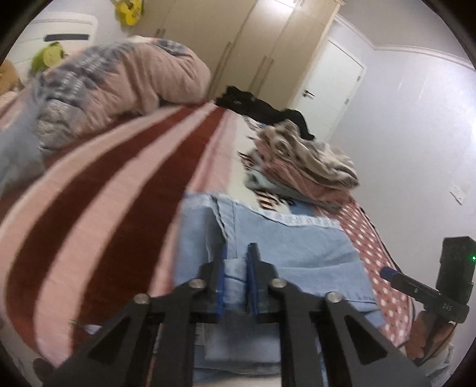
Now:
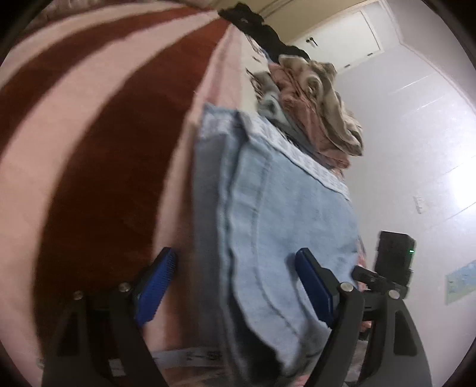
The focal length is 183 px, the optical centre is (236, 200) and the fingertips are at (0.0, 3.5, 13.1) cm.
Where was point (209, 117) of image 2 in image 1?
[186, 203]
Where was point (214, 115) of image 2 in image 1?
[189, 202]
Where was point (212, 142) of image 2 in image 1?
[190, 219]
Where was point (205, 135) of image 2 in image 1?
[185, 215]
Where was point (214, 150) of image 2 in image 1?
[192, 225]
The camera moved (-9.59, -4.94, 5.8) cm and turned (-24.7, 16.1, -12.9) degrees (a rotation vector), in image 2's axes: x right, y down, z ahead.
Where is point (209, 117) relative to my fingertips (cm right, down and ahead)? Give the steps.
Same point in image 1: (186, 203)
Lens distortion: small
With the camera's turn undone = (186, 203) rotated by (24.7, -16.1, 12.9) degrees = (125, 92)
Shift in x = 125 - 209 = -84 px
Pixels from centre = 125 - 236 = -111 px
Depth = (focal length * move right - pixels from centre * move ahead) / shift = (183 * (-9.59) - (-111) * 5.8) / (-84) = (-1754.97 - (-643.8)) / (-84) = -1111.17 / (-84) = 13.2 cm
Right of the camera ~ -2.2 cm
Down from the camera ~ -6.6 cm
From the fingertips = (right, down, depth) - fingertips = (-2.2, -6.6, 13.2) - (0.0, 3.5, 13.1) = (-2.2, -10.1, 0.1) cm
Is that point where the fingertips would close? no
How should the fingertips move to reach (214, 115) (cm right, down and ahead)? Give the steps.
Same point in image 1: (189, 202)
Lens distortion: small
With the camera's turn undone = (189, 202) rotated by (24.7, -16.1, 12.9) degrees = (129, 92)
Shift in x = 129 - 214 = -85 px
Pixels from centre = 129 - 236 = -107 px
Depth = (focal length * move right - pixels from centre * move ahead) / shift = (183 * (-9.59) - (-107) * 5.8) / (-85) = (-1754.97 - (-620.6)) / (-85) = -1134.37 / (-85) = 13.3 cm
Right of the camera ~ -1.8 cm
Down from the camera ~ -6.7 cm
From the fingertips = (right, down, depth) - fingertips = (-1.8, -6.7, 13.3) - (0.0, 3.5, 13.1) = (-1.8, -10.2, 0.2) cm
Is that point where the fingertips would close? no
